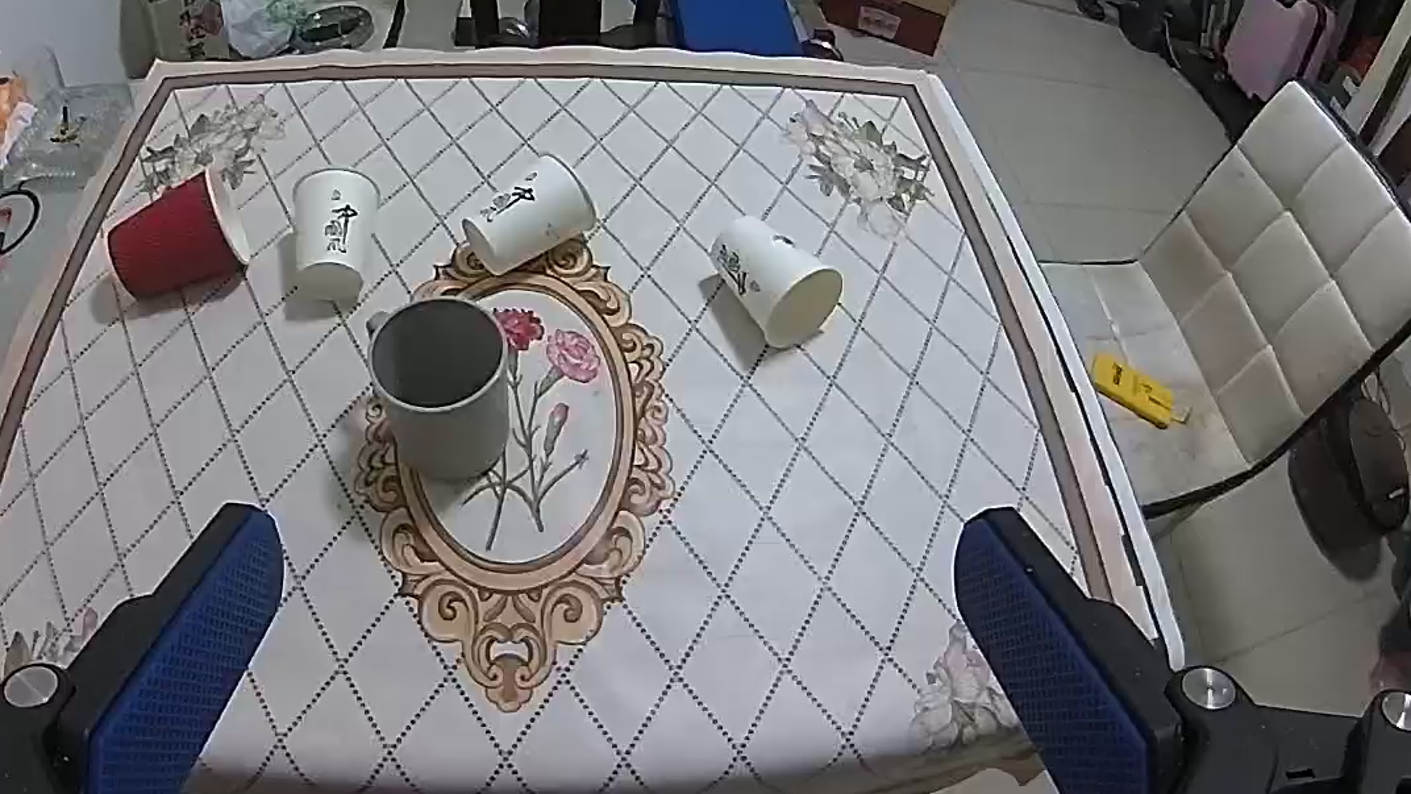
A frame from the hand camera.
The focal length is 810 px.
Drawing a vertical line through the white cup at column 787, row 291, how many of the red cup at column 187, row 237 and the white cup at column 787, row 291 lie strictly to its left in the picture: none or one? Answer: One.
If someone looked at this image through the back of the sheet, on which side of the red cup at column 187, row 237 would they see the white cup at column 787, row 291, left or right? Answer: Left.
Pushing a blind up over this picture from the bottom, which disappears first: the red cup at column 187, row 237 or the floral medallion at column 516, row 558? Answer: The floral medallion.
